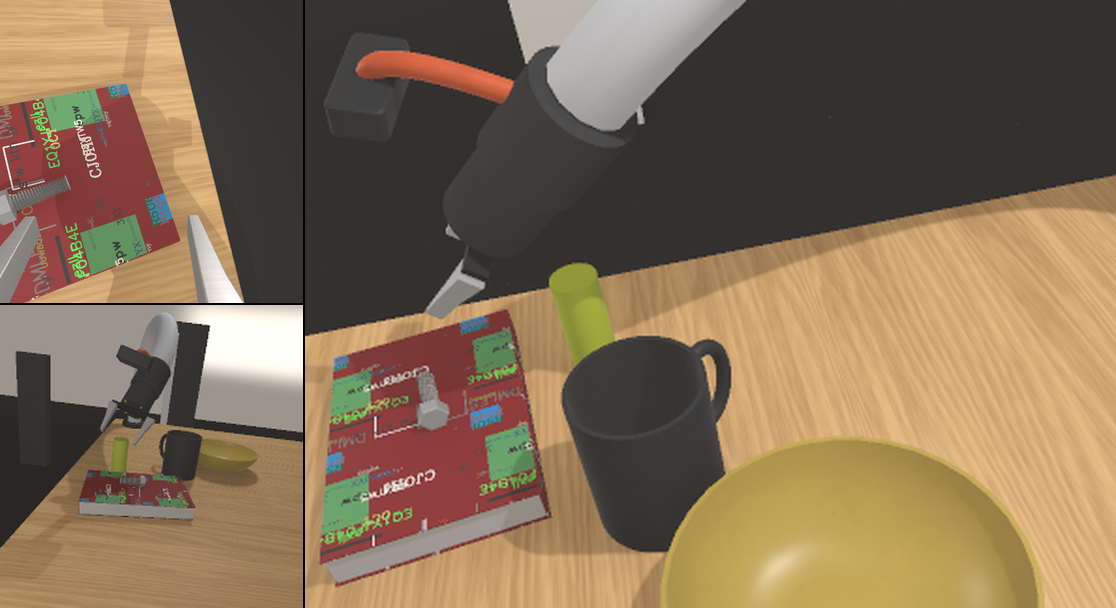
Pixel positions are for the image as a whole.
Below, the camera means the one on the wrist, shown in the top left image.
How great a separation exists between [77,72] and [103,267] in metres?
0.170

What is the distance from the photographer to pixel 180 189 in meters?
0.256

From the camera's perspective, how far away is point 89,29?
28.1 centimetres

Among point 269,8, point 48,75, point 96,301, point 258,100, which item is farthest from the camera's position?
point 269,8

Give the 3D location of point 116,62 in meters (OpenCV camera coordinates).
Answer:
(-0.033, -0.087, 0.278)

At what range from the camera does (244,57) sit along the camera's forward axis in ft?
3.964

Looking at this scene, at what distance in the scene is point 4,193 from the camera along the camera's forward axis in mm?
183

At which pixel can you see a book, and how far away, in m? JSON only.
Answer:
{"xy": [74, 221], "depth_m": 0.203}

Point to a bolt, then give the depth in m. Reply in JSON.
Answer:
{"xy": [21, 200], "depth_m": 0.186}

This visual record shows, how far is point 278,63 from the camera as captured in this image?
1.246 metres

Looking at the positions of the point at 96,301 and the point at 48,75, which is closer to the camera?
the point at 96,301

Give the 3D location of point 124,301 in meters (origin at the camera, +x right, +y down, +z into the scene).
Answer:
(-0.021, 0.114, 0.218)

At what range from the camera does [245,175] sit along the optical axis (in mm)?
1041

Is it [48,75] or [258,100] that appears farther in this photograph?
[258,100]

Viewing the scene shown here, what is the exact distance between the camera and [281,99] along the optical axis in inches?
46.83

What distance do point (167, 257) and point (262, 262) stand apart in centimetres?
85.8

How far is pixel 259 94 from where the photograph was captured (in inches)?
46.03

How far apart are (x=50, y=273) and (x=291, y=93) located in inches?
49.61

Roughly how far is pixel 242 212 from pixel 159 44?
2.723 ft
